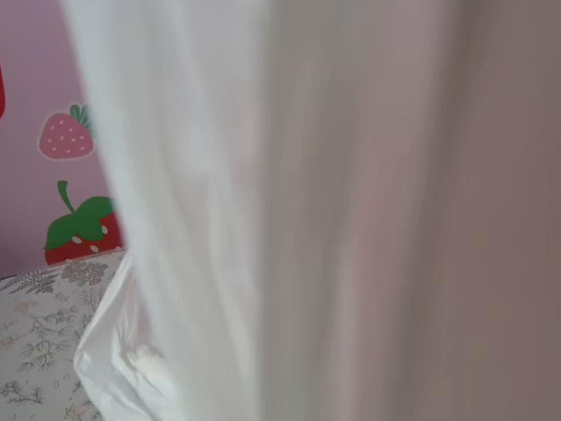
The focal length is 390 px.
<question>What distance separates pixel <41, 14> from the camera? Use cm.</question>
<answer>54.3 cm</answer>
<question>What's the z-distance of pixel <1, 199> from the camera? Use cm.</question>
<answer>60.1 cm</answer>
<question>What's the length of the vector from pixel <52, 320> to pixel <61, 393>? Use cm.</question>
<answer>11.7 cm</answer>
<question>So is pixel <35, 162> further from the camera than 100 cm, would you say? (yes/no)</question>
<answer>no</answer>
